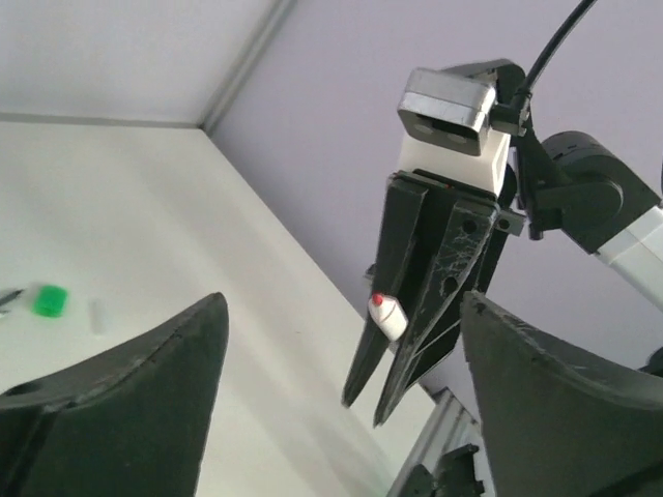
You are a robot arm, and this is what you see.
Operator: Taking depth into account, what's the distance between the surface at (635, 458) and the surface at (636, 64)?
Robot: 725mm.
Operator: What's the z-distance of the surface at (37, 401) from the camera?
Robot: 65mm.
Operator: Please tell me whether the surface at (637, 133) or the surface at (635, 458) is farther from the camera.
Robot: The surface at (637, 133).
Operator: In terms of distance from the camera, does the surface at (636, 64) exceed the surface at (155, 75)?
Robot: No.
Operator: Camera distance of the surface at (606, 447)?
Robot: 65mm.
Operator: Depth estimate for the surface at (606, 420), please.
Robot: 65mm.
